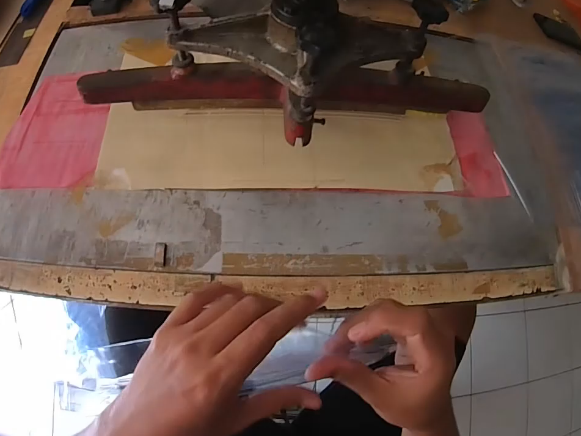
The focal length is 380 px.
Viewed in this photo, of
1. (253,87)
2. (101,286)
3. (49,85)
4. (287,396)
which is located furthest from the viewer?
(49,85)

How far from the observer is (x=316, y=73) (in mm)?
295

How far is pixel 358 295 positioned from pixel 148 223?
234 mm

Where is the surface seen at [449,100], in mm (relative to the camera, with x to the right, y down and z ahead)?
(192, -137, 406)

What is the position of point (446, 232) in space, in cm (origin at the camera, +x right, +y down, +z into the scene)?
(18.2, 1.8, 41.2)

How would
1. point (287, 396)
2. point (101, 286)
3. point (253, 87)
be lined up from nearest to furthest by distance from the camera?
point (287, 396) < point (101, 286) < point (253, 87)

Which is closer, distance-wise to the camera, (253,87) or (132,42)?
(253,87)

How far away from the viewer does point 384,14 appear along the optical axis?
56.3 cm

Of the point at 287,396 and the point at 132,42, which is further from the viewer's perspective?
the point at 132,42

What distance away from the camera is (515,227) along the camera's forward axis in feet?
1.391

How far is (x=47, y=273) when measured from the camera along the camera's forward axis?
34.8cm

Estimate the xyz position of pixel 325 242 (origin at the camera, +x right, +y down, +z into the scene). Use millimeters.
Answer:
(37, 26, 394)

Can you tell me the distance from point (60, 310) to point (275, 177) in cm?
106.1

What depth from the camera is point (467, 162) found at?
454mm

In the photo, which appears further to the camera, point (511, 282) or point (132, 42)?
point (132, 42)

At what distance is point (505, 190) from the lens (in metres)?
0.442

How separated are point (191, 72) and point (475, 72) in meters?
0.441

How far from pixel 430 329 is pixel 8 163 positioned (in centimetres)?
50.8

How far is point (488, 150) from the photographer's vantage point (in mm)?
464

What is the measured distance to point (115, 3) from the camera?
1.649 ft

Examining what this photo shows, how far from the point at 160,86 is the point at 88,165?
0.435 feet

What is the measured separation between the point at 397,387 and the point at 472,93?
1.144ft

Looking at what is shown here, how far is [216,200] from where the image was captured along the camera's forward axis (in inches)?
15.73
